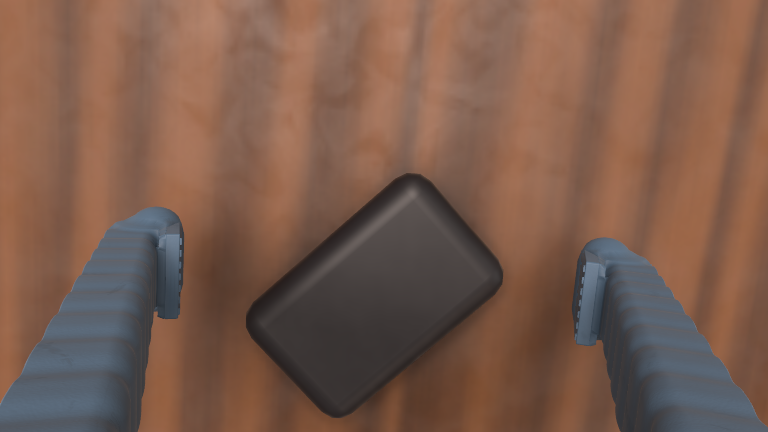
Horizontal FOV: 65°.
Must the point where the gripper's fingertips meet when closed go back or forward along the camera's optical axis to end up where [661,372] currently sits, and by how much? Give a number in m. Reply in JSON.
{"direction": "back", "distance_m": 0.154}

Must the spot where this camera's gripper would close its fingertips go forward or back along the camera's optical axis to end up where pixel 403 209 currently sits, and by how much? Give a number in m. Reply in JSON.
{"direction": "forward", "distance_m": 0.030}

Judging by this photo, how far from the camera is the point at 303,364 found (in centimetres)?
34.5

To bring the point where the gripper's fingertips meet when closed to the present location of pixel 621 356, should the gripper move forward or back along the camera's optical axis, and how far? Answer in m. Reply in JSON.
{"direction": "back", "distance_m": 0.110}

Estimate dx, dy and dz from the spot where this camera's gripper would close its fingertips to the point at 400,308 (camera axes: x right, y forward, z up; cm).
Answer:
(1.1, 3.9, -2.6)

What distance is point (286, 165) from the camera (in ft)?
1.173

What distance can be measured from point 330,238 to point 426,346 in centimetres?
8.4

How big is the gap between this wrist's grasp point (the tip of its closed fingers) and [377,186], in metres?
0.073

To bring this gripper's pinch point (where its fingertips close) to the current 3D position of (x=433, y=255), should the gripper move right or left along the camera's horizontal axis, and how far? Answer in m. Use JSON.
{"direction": "right", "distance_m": 0.029}

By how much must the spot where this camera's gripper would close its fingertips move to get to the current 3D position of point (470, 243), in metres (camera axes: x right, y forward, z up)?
(0.050, 0.037, 0.011)

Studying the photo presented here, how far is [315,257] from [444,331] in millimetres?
86

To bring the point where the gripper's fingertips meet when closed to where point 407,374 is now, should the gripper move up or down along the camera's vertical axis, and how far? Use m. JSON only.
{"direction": "down", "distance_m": 0.073}

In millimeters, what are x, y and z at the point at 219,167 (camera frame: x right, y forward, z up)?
(-98, 357, 29)

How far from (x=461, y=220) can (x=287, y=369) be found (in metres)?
0.132

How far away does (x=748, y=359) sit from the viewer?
1.249 ft

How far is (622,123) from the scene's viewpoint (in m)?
0.357

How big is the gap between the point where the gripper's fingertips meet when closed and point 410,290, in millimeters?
44

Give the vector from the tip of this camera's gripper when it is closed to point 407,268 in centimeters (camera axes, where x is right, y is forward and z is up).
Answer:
(1.5, 3.5, -0.3)

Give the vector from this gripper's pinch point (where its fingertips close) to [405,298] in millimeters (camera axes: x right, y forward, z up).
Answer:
(14, 38, -20)

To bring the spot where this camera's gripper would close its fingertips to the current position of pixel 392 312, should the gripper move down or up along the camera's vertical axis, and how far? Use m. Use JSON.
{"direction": "down", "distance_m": 0.028}
